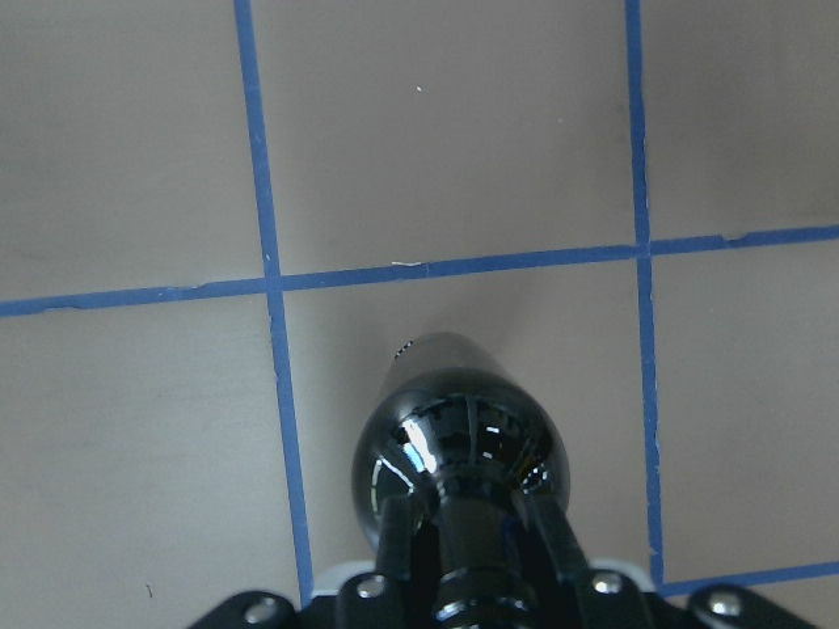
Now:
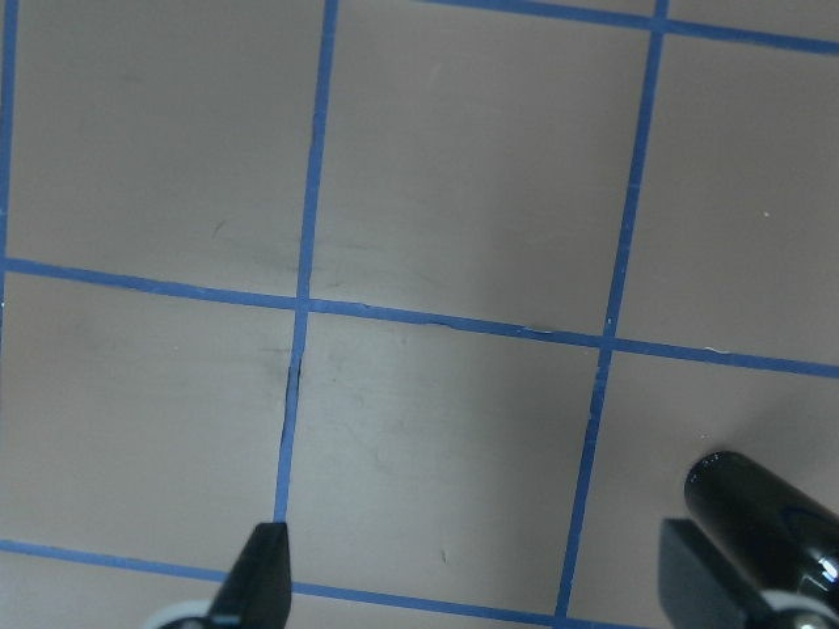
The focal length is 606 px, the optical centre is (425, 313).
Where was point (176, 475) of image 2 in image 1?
out of view
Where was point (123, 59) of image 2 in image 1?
out of view
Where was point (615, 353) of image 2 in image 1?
[286, 294]
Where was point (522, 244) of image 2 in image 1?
[135, 186]
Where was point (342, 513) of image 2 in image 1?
[8, 567]
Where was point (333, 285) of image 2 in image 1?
out of view
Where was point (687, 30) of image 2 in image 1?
out of view
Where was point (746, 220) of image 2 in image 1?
[397, 101]
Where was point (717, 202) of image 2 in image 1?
[356, 86]
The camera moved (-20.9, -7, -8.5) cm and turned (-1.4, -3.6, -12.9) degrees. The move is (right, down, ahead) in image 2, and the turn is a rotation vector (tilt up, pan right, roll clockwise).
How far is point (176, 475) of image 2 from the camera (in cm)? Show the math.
Match in image 1: out of view, so can't triangulate
Depth by eye ≈ 49.8 cm
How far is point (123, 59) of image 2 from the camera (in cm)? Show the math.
Match in image 1: out of view, so can't triangulate
Depth by eye ≈ 45.7 cm
